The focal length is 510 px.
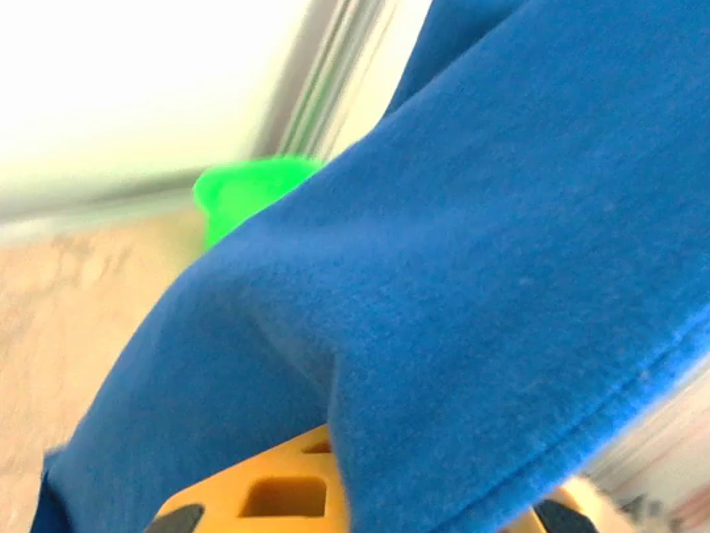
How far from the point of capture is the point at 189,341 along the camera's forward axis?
0.119m

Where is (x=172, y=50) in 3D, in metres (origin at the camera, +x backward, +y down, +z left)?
(-0.658, -0.281, 0.237)

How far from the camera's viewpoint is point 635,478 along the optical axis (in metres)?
0.689

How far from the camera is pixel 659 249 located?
60 mm

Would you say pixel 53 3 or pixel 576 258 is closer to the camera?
pixel 576 258

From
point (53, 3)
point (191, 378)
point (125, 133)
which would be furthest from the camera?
point (125, 133)

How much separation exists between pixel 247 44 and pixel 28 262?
1.399ft

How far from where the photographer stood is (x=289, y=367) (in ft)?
0.322

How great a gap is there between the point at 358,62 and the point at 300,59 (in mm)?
112

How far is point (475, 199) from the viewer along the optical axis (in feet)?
0.279

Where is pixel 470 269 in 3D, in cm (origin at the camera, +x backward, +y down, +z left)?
(-7.7, 0.0, -1.7)

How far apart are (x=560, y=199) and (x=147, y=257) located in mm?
613

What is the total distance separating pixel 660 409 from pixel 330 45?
0.682m

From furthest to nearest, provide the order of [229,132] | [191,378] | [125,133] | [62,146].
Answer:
[229,132] > [125,133] > [62,146] > [191,378]

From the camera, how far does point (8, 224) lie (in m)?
0.569

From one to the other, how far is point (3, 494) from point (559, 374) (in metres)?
0.448

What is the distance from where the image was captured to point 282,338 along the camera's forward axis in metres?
0.093

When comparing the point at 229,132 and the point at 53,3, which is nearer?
the point at 53,3

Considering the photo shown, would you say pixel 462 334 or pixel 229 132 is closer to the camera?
pixel 462 334

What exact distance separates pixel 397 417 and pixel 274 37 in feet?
2.644

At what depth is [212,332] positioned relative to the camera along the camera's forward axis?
0.372 feet

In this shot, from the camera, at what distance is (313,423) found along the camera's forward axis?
0.315 feet

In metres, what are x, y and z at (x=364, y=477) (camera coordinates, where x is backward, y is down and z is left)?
(-0.069, 0.028, -0.001)
